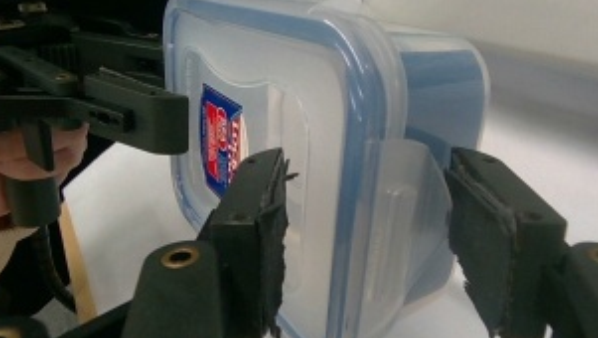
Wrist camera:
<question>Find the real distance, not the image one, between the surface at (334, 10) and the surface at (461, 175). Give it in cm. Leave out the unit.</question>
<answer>4.4</answer>
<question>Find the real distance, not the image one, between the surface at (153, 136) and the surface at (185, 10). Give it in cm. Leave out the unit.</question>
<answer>5.1</answer>
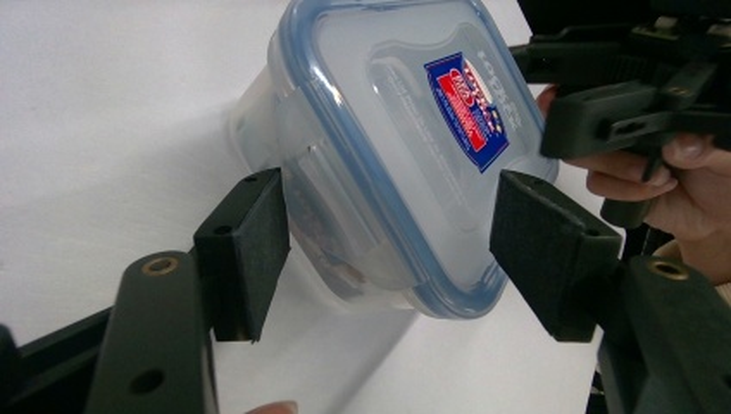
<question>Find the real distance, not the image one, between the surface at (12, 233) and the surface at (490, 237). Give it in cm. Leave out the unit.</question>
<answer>10.8</answer>
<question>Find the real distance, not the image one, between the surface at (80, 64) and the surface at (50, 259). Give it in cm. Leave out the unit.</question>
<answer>5.2</answer>
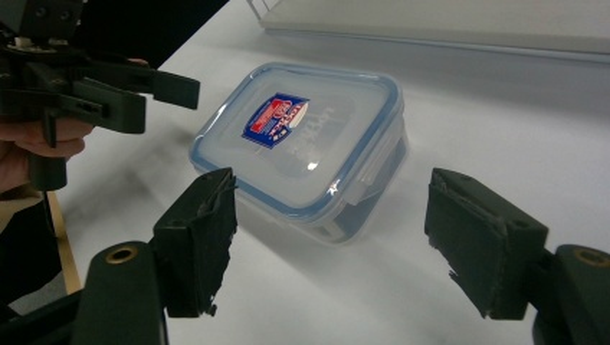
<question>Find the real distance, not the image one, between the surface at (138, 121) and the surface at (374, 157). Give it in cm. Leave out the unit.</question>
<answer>13.8</answer>
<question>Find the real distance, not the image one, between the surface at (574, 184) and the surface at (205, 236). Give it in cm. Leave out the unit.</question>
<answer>16.3</answer>
